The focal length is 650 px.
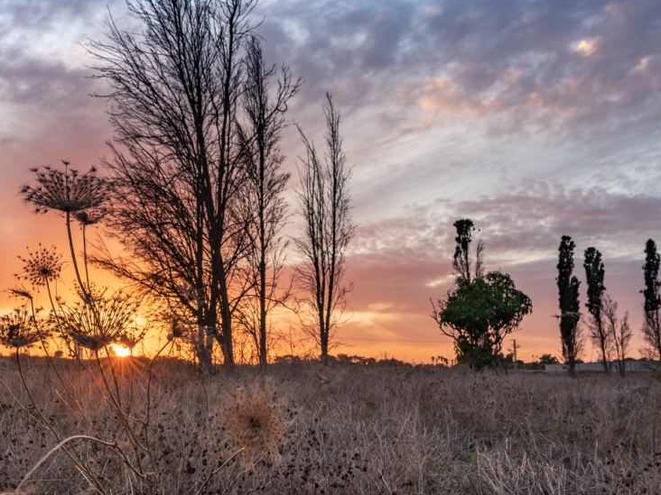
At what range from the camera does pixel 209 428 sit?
4977 millimetres

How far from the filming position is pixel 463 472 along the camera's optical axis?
4.79 m

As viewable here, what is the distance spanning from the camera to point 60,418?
556 centimetres

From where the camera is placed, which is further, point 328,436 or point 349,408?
point 349,408

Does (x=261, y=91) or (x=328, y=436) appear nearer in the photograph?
(x=328, y=436)

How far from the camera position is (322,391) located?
8.87 m

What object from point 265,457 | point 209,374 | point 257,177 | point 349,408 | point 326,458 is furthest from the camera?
point 257,177

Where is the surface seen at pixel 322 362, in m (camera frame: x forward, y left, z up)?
(15.74, 0.23, -2.77)

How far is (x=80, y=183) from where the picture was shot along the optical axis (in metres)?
4.61

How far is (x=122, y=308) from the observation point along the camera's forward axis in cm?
845

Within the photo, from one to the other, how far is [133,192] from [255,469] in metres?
8.36

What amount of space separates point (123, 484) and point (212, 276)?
8.18 metres

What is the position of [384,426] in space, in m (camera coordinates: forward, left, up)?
(6.26, -0.49, -1.69)

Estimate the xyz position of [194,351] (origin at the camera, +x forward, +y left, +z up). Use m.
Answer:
(10.12, 2.18, -1.66)

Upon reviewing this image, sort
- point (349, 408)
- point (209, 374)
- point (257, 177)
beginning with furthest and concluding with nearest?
1. point (257, 177)
2. point (209, 374)
3. point (349, 408)

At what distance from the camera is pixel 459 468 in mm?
4994

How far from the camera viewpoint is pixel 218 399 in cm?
661

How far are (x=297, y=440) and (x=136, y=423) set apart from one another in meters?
1.28

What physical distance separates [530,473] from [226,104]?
9.40 m

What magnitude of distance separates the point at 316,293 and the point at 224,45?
7269 mm

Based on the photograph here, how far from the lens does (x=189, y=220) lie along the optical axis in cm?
1172

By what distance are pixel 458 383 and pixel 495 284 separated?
519 inches
